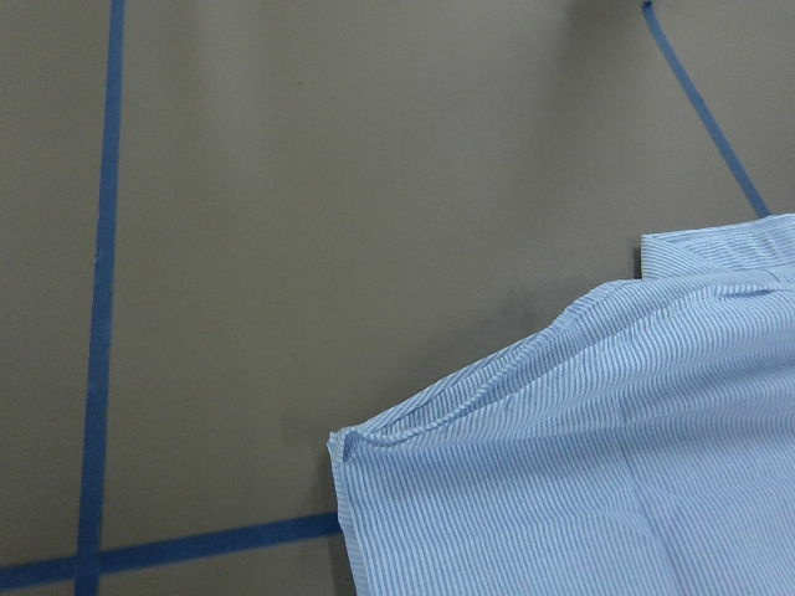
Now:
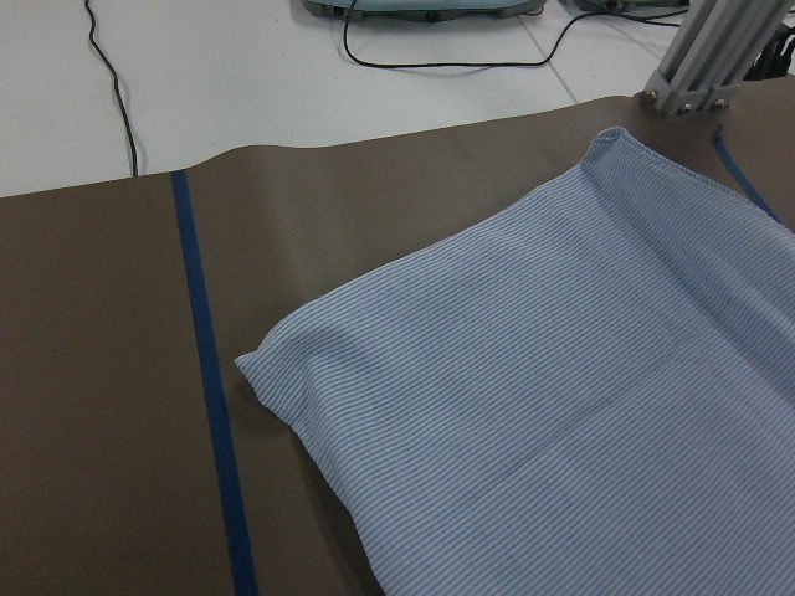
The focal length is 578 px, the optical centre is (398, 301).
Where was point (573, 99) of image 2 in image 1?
out of view
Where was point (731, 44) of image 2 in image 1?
out of view
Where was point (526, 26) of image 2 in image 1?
out of view
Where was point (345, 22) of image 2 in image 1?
out of view
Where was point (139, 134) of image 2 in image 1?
out of view
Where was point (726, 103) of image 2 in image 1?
out of view
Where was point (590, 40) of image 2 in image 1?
out of view
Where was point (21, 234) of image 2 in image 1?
out of view
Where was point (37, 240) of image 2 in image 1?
out of view
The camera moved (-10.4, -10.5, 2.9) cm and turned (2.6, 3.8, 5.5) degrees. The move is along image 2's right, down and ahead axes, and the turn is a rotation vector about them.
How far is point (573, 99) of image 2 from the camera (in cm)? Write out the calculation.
In image 1: out of view, so can't triangulate
Depth by eye ≈ 62.9 cm
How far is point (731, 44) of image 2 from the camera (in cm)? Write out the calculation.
In image 1: out of view, so can't triangulate
Depth by eye ≈ 40.9 cm
